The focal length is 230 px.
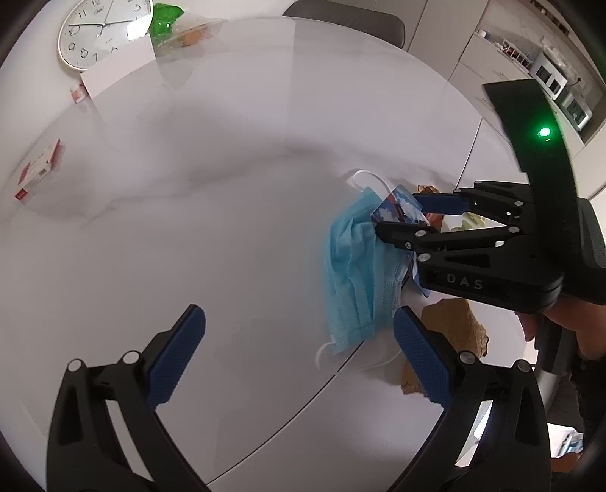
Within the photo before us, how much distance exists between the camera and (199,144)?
0.789 ft

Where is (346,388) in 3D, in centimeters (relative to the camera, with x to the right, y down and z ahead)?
(4.0, 11.8, 16.6)

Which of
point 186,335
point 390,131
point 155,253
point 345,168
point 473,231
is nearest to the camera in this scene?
point 186,335

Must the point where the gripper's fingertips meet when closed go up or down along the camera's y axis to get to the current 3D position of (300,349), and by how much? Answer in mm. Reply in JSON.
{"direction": "down", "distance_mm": 48}

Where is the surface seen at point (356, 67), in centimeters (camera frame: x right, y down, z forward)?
(11.8, -36.2, 35.8)

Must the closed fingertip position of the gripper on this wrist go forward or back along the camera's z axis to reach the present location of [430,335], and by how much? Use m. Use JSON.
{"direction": "back", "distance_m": 0.052}

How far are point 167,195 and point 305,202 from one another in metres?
0.14

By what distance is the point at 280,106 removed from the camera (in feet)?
0.91

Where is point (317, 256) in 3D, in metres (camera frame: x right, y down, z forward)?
(0.017, 0.008, 0.205)

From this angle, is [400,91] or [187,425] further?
[400,91]

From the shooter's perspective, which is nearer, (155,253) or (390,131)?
(155,253)

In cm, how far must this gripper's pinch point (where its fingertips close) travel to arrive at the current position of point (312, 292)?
6.4

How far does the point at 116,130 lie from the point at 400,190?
39.5 cm

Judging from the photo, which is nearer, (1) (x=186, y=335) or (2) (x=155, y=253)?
(1) (x=186, y=335)

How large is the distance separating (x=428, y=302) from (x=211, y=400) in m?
0.21

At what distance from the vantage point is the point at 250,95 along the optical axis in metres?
0.28

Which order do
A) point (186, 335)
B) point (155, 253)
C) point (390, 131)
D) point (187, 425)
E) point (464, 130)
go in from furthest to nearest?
point (464, 130)
point (390, 131)
point (155, 253)
point (187, 425)
point (186, 335)

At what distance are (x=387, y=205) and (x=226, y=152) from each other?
179 millimetres

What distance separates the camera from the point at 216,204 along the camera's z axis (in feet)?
0.70

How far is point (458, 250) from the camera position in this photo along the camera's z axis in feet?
0.38

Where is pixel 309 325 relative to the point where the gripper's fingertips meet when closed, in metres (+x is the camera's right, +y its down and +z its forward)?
(0.009, 0.029, 0.052)

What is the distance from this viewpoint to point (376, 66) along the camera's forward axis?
0.38m

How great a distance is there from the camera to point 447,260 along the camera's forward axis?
11.8 cm

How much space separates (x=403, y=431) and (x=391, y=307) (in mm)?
129

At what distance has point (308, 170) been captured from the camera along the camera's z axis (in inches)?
9.37

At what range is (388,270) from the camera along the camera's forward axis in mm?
171

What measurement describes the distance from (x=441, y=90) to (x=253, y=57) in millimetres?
431
